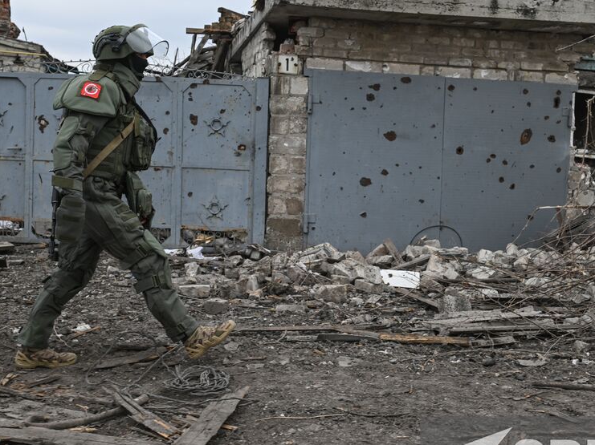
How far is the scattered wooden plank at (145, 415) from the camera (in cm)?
349.0
